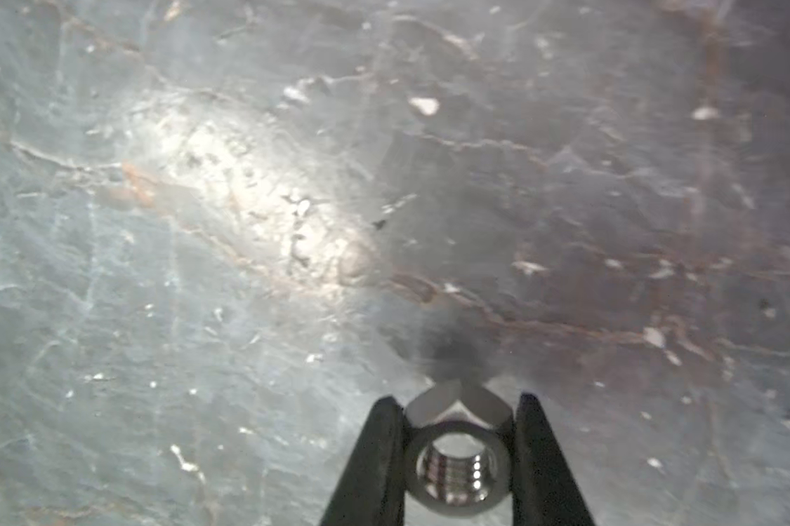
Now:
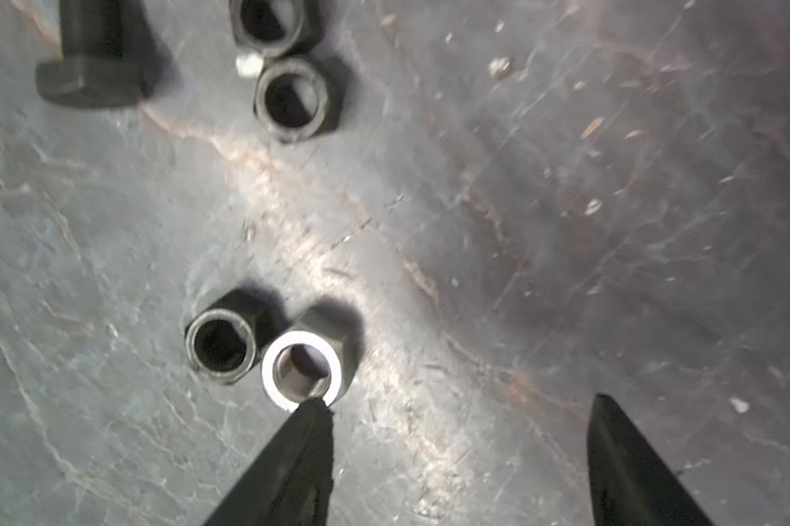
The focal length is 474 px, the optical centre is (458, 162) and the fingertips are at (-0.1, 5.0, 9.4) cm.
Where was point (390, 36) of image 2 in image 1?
out of view
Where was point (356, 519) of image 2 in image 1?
[27, 410]
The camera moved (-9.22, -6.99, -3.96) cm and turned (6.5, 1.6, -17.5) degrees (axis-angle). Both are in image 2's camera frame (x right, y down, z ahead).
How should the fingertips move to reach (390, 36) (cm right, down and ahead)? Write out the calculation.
In image 1: out of view, so can't triangulate
Depth by eye: about 13.6 cm
Right of the camera: about -2.0 cm
Down from the camera: about -3.4 cm
From the fingertips = (right, down, depth) - fingertips = (-2.0, -3.4, 13.6) - (-0.1, 5.0, 9.4) = (-1.9, -8.4, 4.2) cm
Between the fingers? no
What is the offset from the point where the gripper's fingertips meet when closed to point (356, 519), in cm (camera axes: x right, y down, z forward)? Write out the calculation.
In image 1: (27, 410)
Lens distortion: small
With the camera's turn undone = (27, 410) rotated by (-6.5, -1.6, 17.5) degrees = (-90, 331)
Disparity in x = -90 - 356 = -446 px
Pixels from centre = -90 - 458 = -548 px
Depth = (focal length * move right - pixels from centre * move ahead) / disparity = (474 * (-9.22) - (-548) * (-3.96)) / (-446) = (-4370.28 - 2170.08) / (-446) = -6540.36 / (-446) = 14.7 cm
Right of the camera: about -3.2 cm
Down from the camera: about 10.4 cm
From the fingertips = (right, down, depth) - fingertips = (-3.2, 10.4, 14.7) - (-0.1, 5.0, 9.4) = (-3.1, 5.4, 5.3) cm
Between the fingers? no
